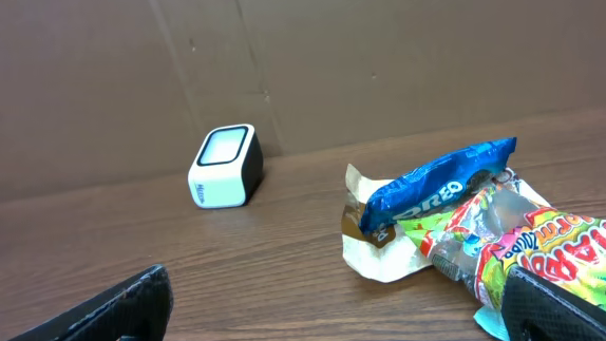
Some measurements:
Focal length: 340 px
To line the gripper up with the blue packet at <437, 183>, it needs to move 0.104 m to the right.
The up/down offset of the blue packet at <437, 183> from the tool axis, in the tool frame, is 0.098 m down.
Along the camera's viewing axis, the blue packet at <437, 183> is 0.352 m out.
